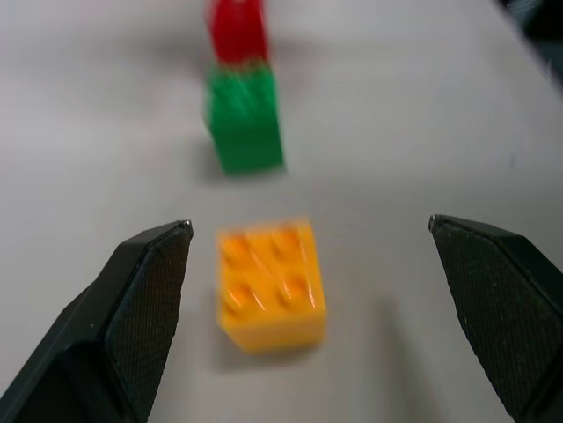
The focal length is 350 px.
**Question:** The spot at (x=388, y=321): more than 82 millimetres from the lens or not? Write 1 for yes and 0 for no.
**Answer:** 1

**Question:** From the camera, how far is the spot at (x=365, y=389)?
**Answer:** Approx. 11.6 centimetres

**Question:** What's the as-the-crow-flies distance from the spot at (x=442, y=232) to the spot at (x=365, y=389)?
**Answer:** Approx. 5.9 centimetres

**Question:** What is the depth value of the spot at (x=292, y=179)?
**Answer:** Approx. 16.9 centimetres

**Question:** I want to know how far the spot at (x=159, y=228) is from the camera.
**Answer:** Approx. 9.2 centimetres

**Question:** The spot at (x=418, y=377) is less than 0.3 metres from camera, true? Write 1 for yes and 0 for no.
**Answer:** 1

